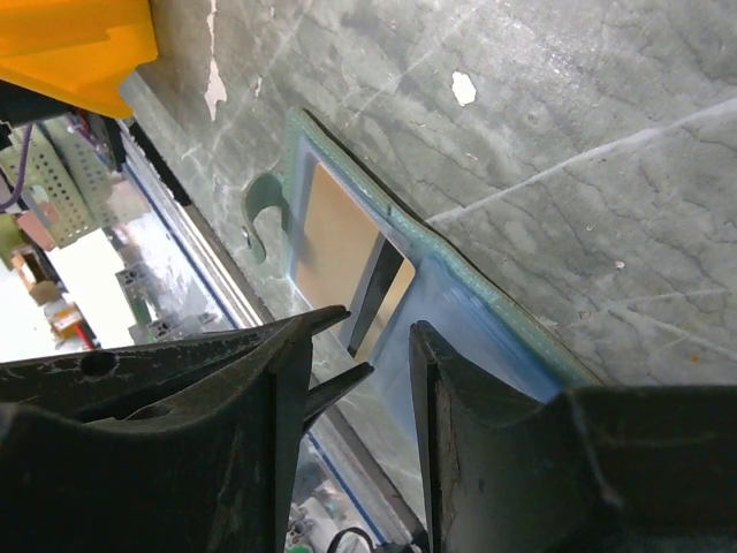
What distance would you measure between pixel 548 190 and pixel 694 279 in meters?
0.035

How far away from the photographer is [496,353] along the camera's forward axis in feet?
0.455

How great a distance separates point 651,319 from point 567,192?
0.112 feet

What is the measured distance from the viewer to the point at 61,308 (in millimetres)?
2608

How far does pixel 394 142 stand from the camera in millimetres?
138

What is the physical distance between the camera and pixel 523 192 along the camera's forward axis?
111 mm

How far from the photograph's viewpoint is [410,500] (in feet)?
0.884

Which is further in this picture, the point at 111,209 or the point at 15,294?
the point at 15,294

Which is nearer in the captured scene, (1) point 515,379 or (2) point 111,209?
(1) point 515,379

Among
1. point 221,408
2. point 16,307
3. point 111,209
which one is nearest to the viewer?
point 221,408

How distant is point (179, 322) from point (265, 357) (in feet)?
2.274

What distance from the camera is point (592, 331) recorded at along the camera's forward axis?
11.4 centimetres

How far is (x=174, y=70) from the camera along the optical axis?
9.59 inches

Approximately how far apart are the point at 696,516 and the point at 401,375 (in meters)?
0.170

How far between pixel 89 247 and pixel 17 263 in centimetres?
75.4

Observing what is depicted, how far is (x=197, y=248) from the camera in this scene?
14.69 inches

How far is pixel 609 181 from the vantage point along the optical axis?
94mm

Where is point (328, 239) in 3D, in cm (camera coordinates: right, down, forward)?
(-2.0, -1.4, 18.3)

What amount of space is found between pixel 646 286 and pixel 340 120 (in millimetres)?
105

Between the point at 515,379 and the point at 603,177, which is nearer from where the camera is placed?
the point at 603,177

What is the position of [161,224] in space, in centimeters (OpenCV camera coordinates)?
(-20.0, -4.6, 41.9)

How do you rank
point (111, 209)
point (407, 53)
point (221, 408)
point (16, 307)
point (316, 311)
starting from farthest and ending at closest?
point (16, 307)
point (111, 209)
point (316, 311)
point (407, 53)
point (221, 408)

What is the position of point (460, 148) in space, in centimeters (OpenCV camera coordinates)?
(2.2, -3.3, 12.0)
